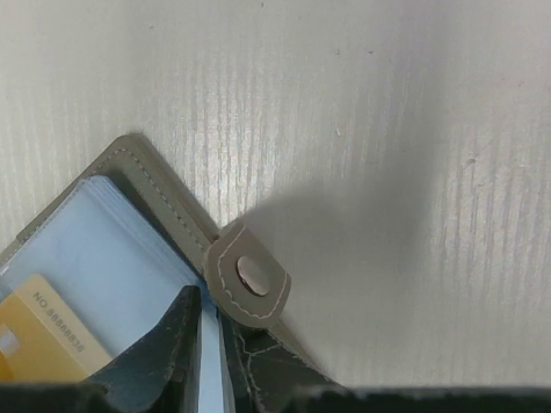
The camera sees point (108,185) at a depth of 15 cm.
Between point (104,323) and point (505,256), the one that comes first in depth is point (505,256).
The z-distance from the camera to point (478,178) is 13 cm.
